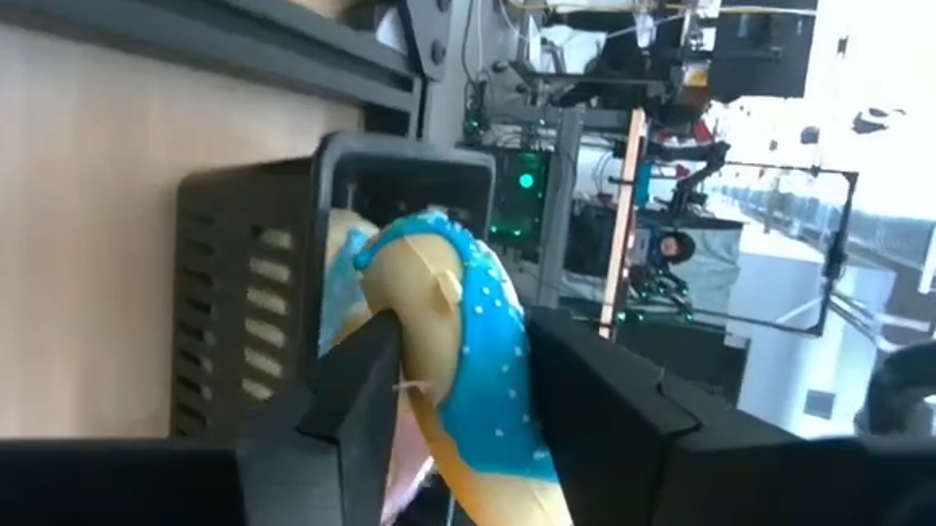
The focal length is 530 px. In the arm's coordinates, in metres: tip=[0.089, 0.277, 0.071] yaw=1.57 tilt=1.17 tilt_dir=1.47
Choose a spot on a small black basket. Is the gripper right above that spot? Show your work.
Small black basket: at (250, 267)
Going straight down, the gripper lands at: (201, 267)
Error right in the image: about -0.007 m (measured parallel to the ground, though from here the point appears right of the landing spot)
Error up in the image: about 0.008 m
Image right, in the arm's axes = (cos(yaw), sin(yaw)) = (cos(1.57), sin(1.57)) = (0.001, 1.000)
Image up, in the arm's axes = (-sin(yaw), cos(yaw)) = (-1.000, 0.001)
Move = error right * image right + error up * image up = -0.007 * (0.001, 1.000) + 0.008 * (-1.000, 0.001) = (-0.008, -0.007) m
Goal = tip + move = (0.089, 0.277) + (-0.008, -0.007) = (0.081, 0.270) m
Length of the move = sqrt((-0.008)^2 + (-0.007)^2) = 0.011 m
Lined up (within 0.02 m)? 0.011 < 0.02, so yes
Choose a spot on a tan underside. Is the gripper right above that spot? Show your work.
Tan underside: at (421, 322)
Going straight down, the gripper lands at: (201, 267)
Error right in the image: about -0.013 m (measured parallel to the ground, though from here the point appears right of the landing spot)
Error up in the image: about 0.010 m (measured parallel to the ground, though from here the point appears below the landing spot)
Image right, in the arm's axes = (cos(yaw), sin(yaw)) = (cos(1.57), sin(1.57)) = (0.001, 1.000)
Image up, in the arm's axes = (-sin(yaw), cos(yaw)) = (-1.000, 0.001)
Move = error right * image right + error up * image up = -0.013 * (0.001, 1.000) + 0.010 * (-1.000, 0.001) = (-0.010, -0.013) m
Goal = tip + move = (0.089, 0.277) + (-0.010, -0.013) = (0.079, 0.264) m
Length of the move = sqrt((-0.010)^2 + (-0.013)^2) = 0.016 m
Lined up (within 0.02 m)? 0.016 < 0.02, so yes
